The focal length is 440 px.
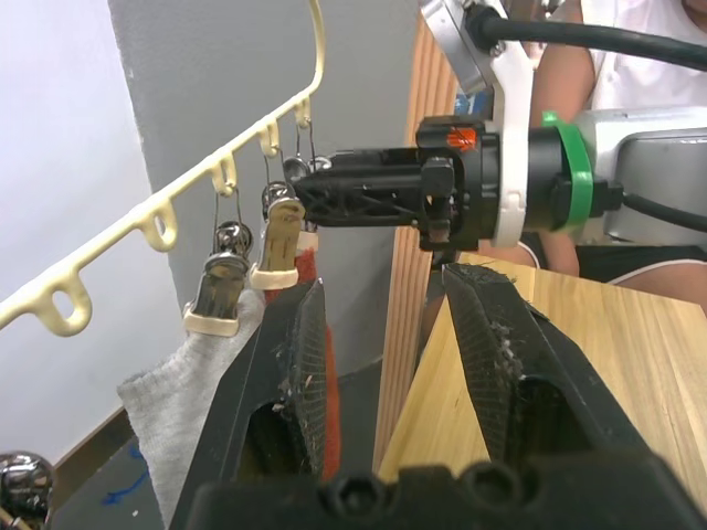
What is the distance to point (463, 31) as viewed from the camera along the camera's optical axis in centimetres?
15.3

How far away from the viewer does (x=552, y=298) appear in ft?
1.628

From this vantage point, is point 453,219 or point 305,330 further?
point 453,219

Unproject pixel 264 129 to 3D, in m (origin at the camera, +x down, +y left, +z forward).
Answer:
(-0.045, 0.032, 0.148)

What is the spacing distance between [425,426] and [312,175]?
0.236 metres

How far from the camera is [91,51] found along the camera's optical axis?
2.232 feet

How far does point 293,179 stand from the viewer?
0.197 metres

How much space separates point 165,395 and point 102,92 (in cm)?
73.1

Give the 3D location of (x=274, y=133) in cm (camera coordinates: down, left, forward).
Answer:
(-4.6, 3.0, 15.4)

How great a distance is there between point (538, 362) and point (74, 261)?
89mm

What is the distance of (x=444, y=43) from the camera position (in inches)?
6.27

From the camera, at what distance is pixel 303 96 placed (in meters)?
0.176

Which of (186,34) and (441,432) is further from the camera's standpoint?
(186,34)

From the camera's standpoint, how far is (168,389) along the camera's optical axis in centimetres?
16.9

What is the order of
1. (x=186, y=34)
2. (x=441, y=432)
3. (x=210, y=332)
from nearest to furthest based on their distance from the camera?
1. (x=210, y=332)
2. (x=441, y=432)
3. (x=186, y=34)

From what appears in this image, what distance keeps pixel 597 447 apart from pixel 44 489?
0.106 meters

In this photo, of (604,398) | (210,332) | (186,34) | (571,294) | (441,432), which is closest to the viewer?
(604,398)

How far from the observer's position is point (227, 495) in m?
0.055

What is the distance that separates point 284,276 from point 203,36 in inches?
25.57

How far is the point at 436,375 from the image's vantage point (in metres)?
0.386

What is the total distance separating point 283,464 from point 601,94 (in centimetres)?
89.3

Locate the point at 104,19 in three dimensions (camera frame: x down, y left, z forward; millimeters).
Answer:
(-388, 407, 682)

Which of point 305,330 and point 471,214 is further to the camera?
point 471,214
